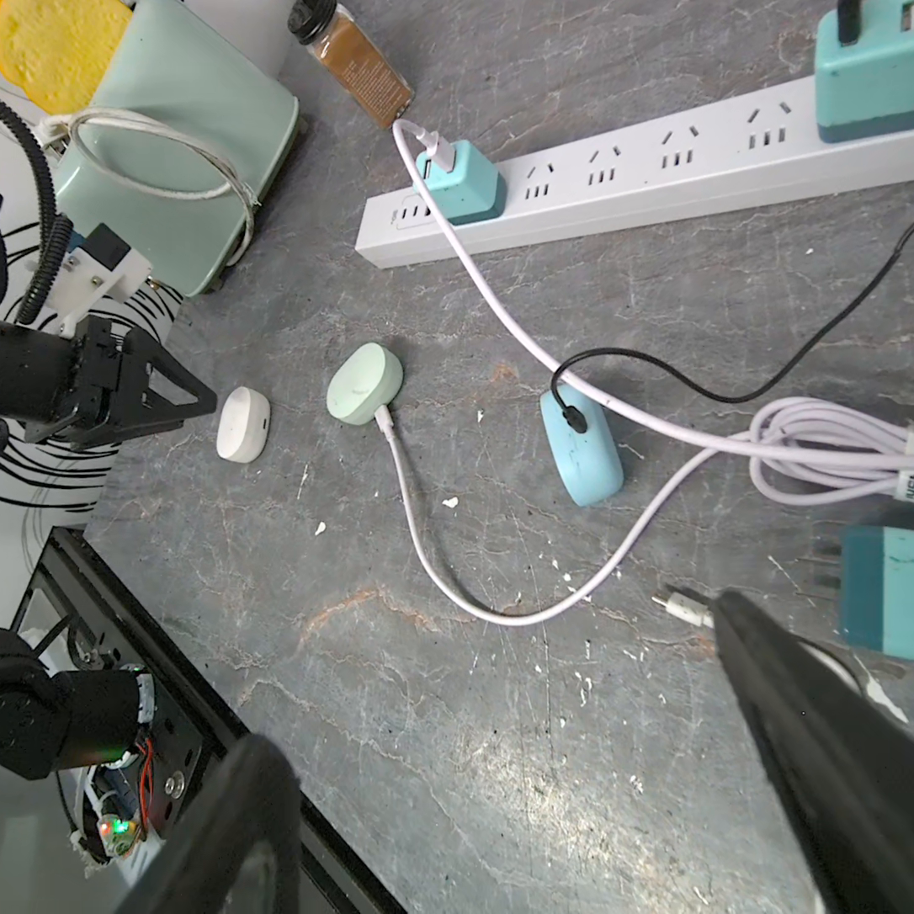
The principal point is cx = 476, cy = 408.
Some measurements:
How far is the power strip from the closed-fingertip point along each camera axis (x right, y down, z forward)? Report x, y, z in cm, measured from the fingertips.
(13.4, -17.4, 20.1)
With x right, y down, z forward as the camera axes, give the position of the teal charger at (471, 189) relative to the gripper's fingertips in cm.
(-0.4, -18.0, 26.5)
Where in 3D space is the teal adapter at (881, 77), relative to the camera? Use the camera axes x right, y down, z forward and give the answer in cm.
(16.7, -12.7, 23.3)
